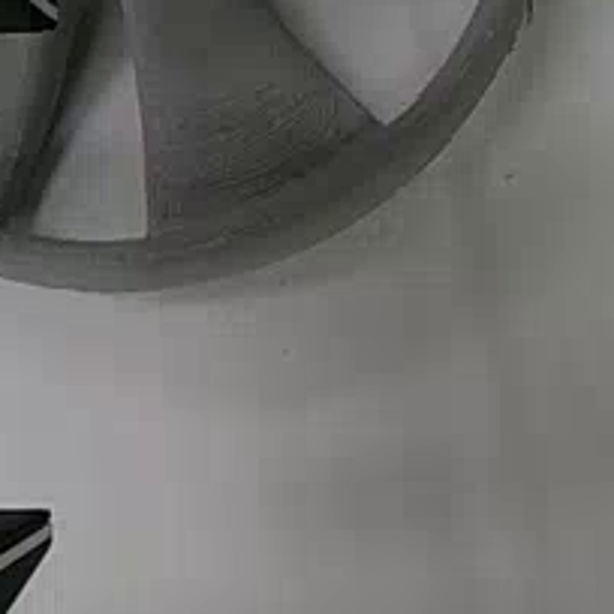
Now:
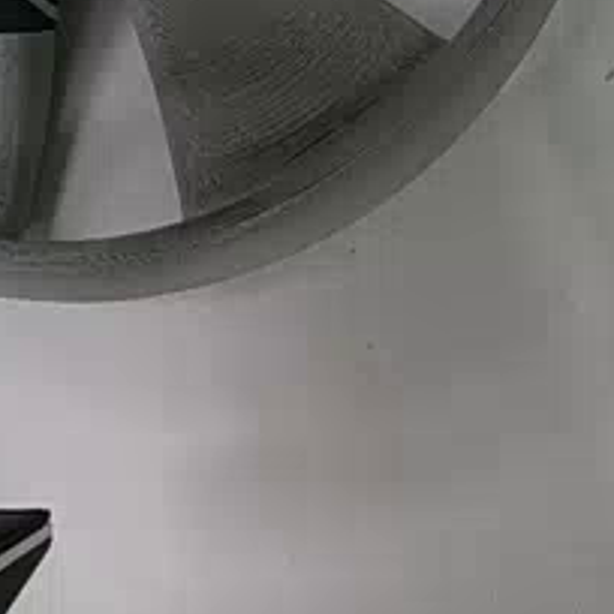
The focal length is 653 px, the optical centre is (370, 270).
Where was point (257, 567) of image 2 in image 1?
[159, 534]
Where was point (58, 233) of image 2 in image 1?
[40, 229]
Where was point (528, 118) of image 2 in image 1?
[440, 197]
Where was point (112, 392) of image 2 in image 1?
[60, 368]
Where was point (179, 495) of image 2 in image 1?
[102, 463]
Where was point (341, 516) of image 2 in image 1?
[237, 499]
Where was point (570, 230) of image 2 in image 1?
[460, 292]
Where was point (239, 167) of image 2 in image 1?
[199, 199]
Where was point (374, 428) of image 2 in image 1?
[277, 430]
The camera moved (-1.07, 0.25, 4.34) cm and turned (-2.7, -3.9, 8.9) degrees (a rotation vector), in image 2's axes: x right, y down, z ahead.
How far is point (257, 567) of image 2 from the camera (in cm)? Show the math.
In image 1: (159, 534)
Lens distortion: small
Corrected for the turn = (159, 534) rotated by (2.7, 3.9, -8.9) degrees = (249, 520)
Shift in y = 520 - 567 = -47 px
Pixels from centre = 520 - 270 = 250 px
Depth = (focal length * move down - pixels from centre * move ahead) / shift = (653 * 0.25 - 250 * 4.34) / (-47) = (163.25 - 1085) / (-47) = -921.75 / (-47) = 19.6 cm
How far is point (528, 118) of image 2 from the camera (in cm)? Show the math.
In image 1: (440, 197)
Lens distortion: small
Corrected for the turn = (440, 197) rotated by (2.7, 3.9, -8.9) degrees = (471, 151)
Shift in x = 471 - 528 = -57 px
Pixels from centre = 471 - 370 = 101 px
Depth = (focal length * move right - pixels from centre * move ahead) / shift = (653 * (-1.07) - 101 * 4.34) / (-57) = (-698.71 - 438.34) / (-57) = -1137.05 / (-57) = 19.9 cm
